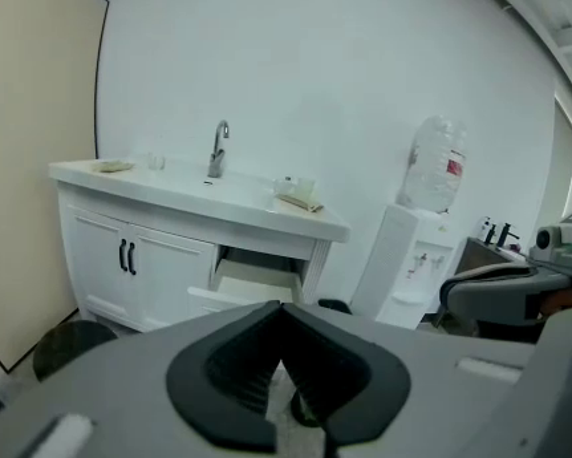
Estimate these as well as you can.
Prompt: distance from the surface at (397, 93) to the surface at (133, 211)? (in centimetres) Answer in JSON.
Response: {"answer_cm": 124.8}

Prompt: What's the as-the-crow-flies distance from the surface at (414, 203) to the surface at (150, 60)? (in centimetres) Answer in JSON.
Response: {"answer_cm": 152.3}

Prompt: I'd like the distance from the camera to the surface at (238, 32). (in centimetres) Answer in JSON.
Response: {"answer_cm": 67.9}

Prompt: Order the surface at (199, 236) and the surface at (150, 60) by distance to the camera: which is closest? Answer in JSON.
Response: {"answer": "surface at (199, 236)"}

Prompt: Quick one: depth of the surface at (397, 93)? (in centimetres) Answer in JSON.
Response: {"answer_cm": 80.7}

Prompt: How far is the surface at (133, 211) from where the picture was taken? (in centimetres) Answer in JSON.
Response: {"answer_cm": 51.4}

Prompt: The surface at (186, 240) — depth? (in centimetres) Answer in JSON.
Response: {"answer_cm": 55.6}

